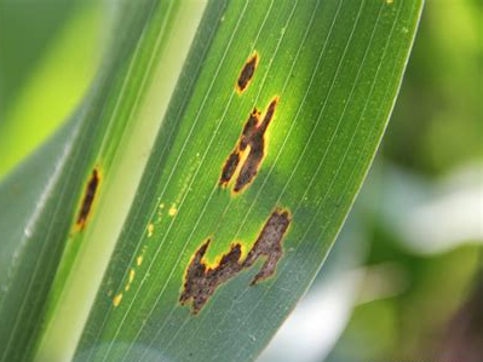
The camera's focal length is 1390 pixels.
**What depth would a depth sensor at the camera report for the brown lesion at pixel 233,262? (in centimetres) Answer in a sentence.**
In this image, the depth of the brown lesion at pixel 233,262 is roughly 25.6 centimetres.

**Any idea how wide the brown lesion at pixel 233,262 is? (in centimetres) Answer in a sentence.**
A grasp on the brown lesion at pixel 233,262 requires a jaw opening of about 1.2 centimetres.

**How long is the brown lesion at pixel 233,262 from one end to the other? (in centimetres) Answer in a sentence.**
Measured end to end, the brown lesion at pixel 233,262 is approximately 2.5 centimetres.

